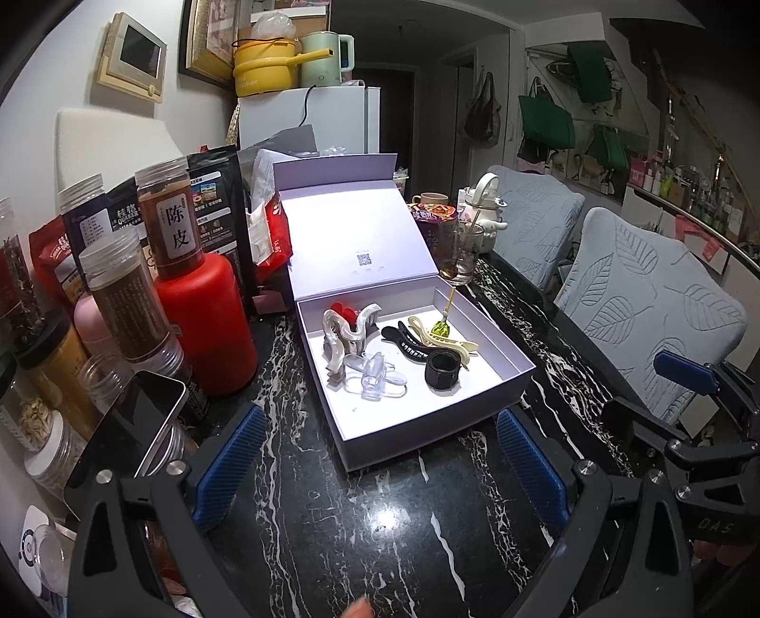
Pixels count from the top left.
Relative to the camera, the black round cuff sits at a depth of thirty-six centimetres.
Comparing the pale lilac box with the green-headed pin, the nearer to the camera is the pale lilac box.
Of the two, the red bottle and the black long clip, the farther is the black long clip.
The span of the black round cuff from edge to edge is four centimetres.
